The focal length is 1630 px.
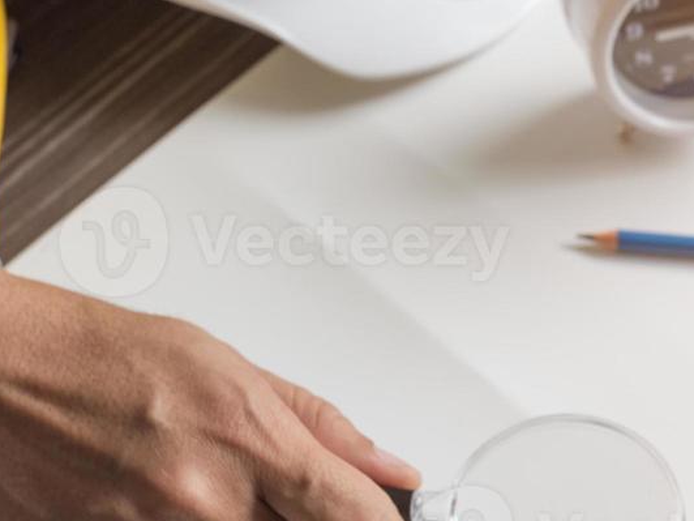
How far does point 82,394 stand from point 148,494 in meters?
0.05

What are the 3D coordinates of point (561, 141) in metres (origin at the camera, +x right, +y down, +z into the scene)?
(0.12, -0.07, 0.89)

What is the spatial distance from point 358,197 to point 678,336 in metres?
0.19

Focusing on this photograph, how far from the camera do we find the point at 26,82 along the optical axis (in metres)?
0.95

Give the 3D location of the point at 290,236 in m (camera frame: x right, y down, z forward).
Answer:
(-0.03, -0.01, 0.89)

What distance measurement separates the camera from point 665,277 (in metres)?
0.85

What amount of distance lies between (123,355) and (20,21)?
0.36 metres

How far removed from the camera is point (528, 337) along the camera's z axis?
842mm

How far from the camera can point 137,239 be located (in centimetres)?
90

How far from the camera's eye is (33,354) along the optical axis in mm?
673

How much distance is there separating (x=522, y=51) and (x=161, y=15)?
21 cm

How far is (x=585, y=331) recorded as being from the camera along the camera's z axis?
0.84 m

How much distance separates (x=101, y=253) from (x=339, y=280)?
5.1 inches

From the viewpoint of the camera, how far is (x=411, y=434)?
32.4 inches

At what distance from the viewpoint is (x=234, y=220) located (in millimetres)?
899

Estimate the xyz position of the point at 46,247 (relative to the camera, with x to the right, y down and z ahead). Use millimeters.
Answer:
(-160, -7, 904)

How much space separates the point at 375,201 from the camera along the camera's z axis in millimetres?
893

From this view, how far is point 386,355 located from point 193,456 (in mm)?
207
